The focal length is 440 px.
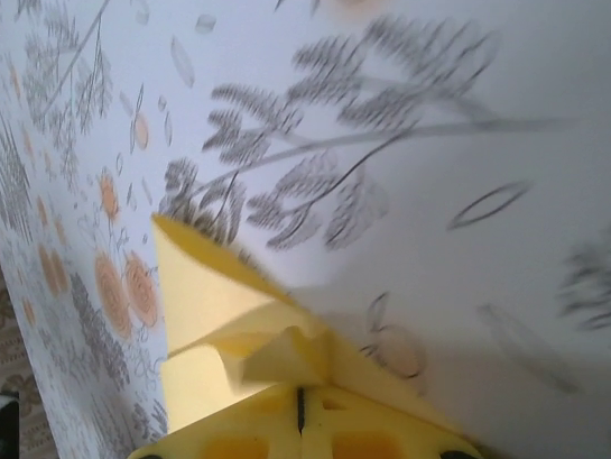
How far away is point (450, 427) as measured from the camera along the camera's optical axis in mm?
69

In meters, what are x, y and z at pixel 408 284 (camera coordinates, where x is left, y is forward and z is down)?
(-0.016, 0.068, 0.009)

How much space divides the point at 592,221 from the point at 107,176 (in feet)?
0.517

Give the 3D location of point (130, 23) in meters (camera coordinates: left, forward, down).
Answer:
(0.048, 0.118, -0.056)

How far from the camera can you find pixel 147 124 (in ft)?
0.412

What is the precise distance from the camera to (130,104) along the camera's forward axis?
0.131 metres

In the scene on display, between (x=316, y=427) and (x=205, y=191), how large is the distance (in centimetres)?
6.3

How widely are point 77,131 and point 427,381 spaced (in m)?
0.167

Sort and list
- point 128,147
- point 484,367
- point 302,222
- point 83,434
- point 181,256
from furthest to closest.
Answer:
point 83,434 → point 128,147 → point 181,256 → point 302,222 → point 484,367

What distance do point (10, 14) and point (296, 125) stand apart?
21.6 centimetres

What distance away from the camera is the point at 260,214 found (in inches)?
3.68

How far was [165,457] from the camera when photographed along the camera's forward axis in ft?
0.199

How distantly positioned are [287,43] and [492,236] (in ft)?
0.153

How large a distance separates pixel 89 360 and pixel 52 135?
0.145 meters

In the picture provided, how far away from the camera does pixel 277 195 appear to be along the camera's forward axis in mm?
88

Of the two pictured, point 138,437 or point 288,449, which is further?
point 138,437

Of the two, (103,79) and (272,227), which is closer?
(272,227)

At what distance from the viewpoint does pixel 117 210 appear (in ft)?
0.536

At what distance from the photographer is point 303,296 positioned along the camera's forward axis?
0.292 ft

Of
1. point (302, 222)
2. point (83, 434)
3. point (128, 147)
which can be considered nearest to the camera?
point (302, 222)

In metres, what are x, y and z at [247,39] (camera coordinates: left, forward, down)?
(0.011, 0.083, -0.036)

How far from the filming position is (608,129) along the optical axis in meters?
0.045
